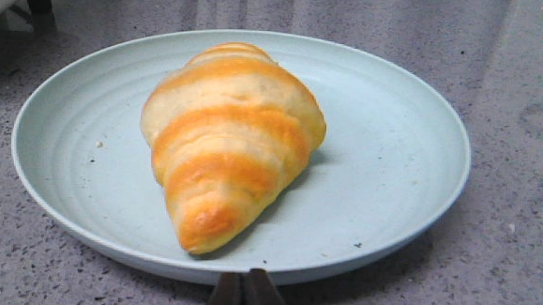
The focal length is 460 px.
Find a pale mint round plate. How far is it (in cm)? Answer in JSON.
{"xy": [394, 180], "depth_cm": 21.6}
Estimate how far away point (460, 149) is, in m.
0.20
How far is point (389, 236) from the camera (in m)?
0.18
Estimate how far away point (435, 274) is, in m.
0.18
